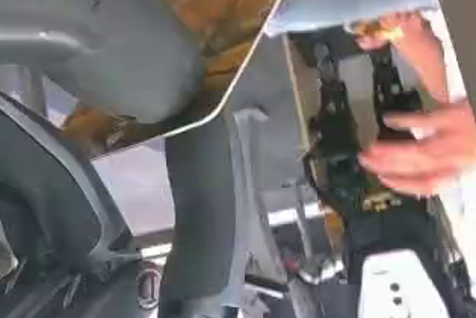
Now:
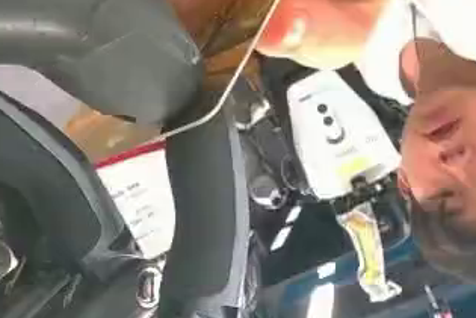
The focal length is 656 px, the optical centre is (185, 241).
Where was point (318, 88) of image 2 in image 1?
[396, 268]
